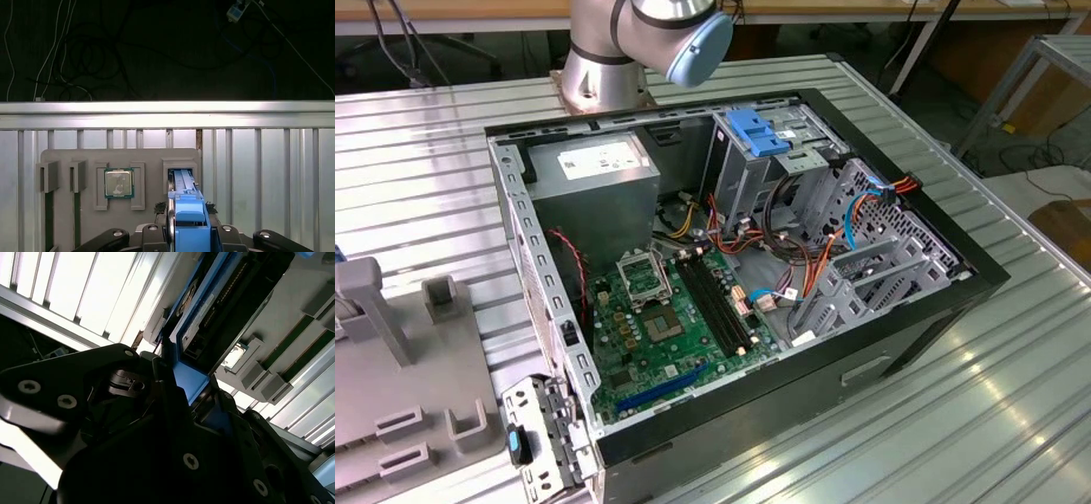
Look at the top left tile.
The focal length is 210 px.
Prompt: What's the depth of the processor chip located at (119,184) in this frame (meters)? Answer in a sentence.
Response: Seen from the camera, the processor chip located at (119,184) lies at a depth of 0.257 metres.

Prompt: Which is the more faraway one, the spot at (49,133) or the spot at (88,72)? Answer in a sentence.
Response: Of the two, the spot at (49,133) and the spot at (88,72), the farther is the spot at (88,72).

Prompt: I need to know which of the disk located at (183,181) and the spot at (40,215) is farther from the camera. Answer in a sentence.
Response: Between the disk located at (183,181) and the spot at (40,215), the one lying at greater depth is the spot at (40,215).

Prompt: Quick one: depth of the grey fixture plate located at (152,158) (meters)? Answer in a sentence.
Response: From where the picture was taken, the grey fixture plate located at (152,158) is about 0.269 metres away.

